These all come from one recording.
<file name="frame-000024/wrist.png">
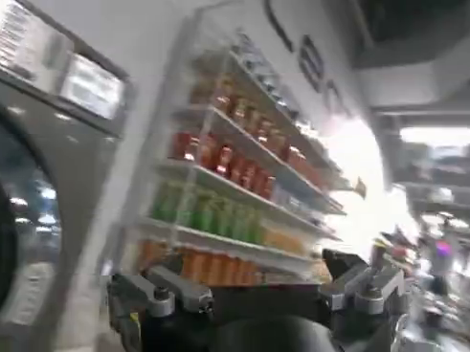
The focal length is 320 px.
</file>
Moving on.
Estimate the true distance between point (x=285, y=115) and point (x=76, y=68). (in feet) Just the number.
5.7
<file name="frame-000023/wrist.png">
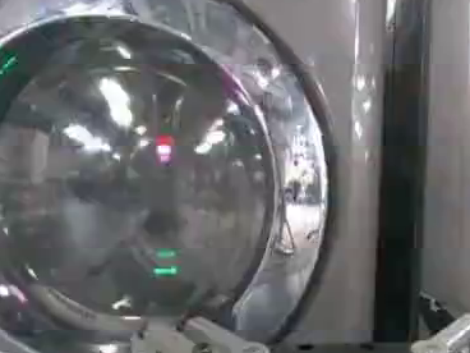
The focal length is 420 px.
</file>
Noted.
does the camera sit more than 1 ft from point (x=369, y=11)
yes
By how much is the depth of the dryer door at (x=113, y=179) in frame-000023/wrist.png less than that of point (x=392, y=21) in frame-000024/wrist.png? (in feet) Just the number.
11.7
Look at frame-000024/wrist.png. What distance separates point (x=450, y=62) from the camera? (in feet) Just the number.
12.4
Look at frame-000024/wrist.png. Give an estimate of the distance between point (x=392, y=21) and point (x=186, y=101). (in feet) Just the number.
12.2
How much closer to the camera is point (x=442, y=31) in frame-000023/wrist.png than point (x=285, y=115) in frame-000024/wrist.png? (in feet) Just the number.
5.5
